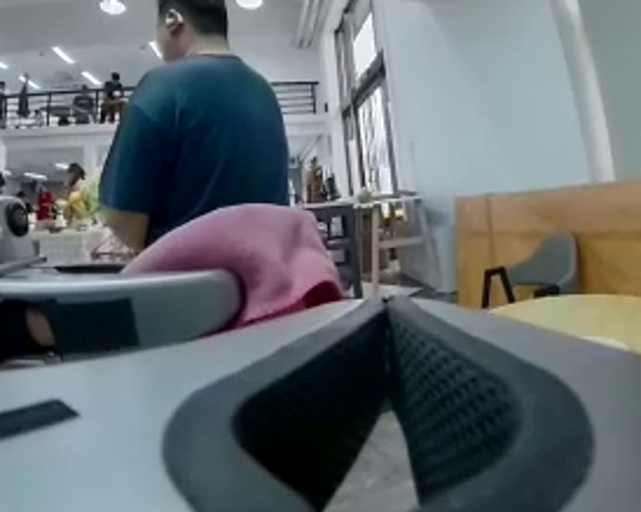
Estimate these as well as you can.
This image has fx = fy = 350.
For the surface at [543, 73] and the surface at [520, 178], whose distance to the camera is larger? The surface at [520, 178]
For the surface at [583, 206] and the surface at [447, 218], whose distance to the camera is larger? The surface at [447, 218]
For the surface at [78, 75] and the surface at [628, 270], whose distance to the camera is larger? The surface at [78, 75]
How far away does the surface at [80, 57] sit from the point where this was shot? Around 3.94 m
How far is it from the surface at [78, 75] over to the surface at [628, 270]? Around 6.11 m
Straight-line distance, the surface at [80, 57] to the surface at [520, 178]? Around 5.44 m
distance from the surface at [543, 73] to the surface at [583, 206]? Around 0.74 m
